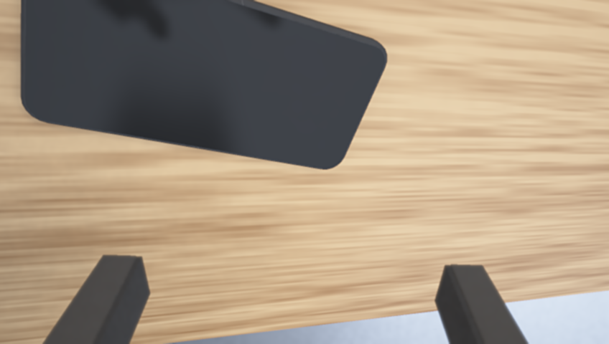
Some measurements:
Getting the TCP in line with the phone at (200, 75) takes 4.1 centimetres left and 1.5 centimetres up.
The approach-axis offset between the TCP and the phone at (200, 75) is 9.9 centimetres.
